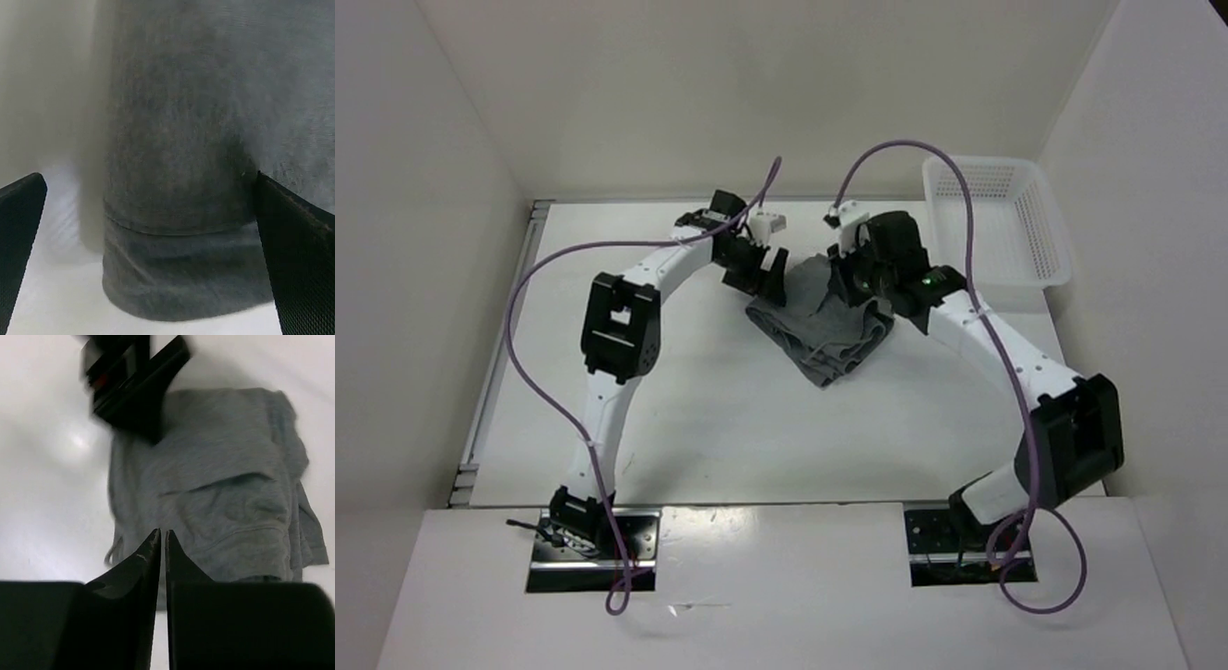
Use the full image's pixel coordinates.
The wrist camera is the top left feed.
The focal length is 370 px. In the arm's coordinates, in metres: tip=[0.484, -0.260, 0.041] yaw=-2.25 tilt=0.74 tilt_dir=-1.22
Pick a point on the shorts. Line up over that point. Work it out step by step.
Shorts: at (254, 81)
Spot straight below the gripper: (147, 181)
Error right in the image ≈ 0.042 m
Error up in the image ≈ 0.040 m
Image right, in the arm's axes = (cos(yaw), sin(yaw)) = (cos(-2.25), sin(-2.25)) = (-0.628, -0.778)
Image up, in the arm's axes = (-sin(yaw), cos(yaw)) = (0.778, -0.628)
Move = error right × image right + error up × image up = 0.042 × (-0.628, -0.778) + 0.040 × (0.778, -0.628) = (0.005, -0.058) m
New position = tip + move = (0.484, -0.260) + (0.005, -0.058) = (0.489, -0.318) m
Length of the move = √(0.005² + (-0.058)²) = 0.058 m
Lined up before moving (within 0.02 m)? 0.058 ≥ 0.02, so no
